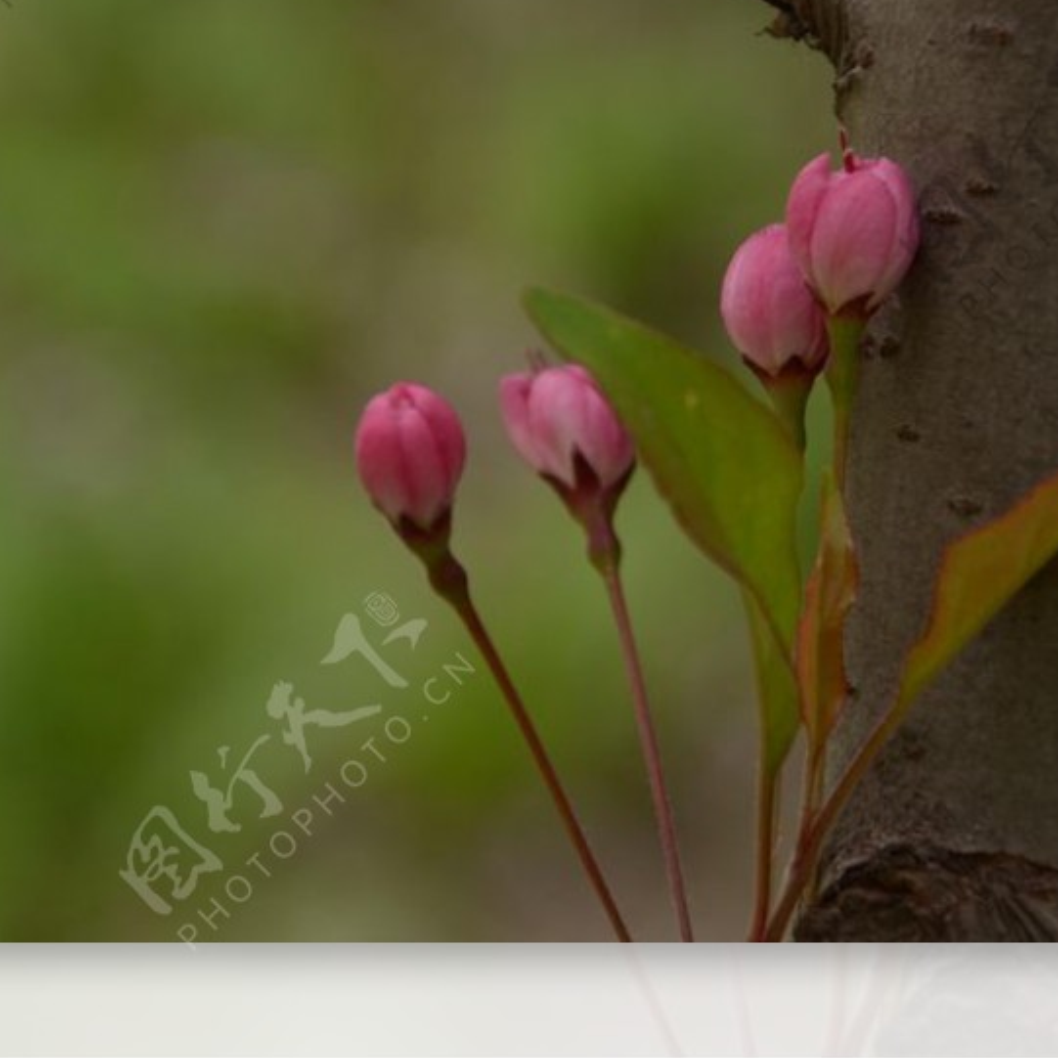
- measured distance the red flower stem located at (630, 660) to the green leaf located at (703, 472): 3.6 cm
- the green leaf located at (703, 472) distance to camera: 49.2 cm
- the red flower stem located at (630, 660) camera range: 51.3 cm
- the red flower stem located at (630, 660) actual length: 6.4 cm
